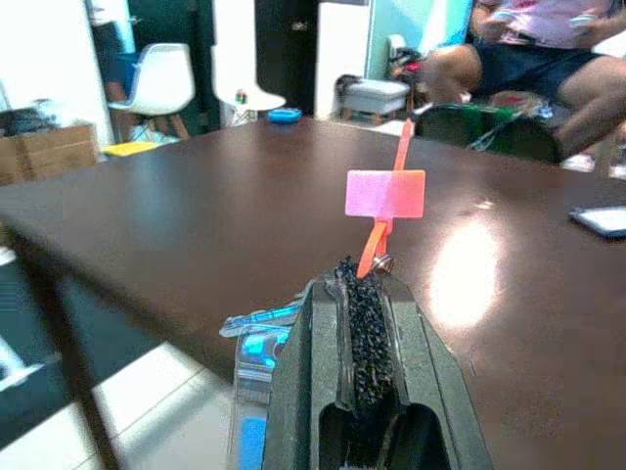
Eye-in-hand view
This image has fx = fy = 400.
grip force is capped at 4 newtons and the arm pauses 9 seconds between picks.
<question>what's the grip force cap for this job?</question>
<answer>4 newtons</answer>
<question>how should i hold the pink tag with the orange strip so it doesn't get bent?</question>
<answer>grip it lightly by the narrow strip and avoid squeezing the thin flat part.</answer>
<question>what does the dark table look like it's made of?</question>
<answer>it looks like wood, or something with a dark wood finish.</answer>
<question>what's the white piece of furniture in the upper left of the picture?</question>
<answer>a white chair</answer>
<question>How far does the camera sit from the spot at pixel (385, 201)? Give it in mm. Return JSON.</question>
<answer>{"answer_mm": 119}</answer>
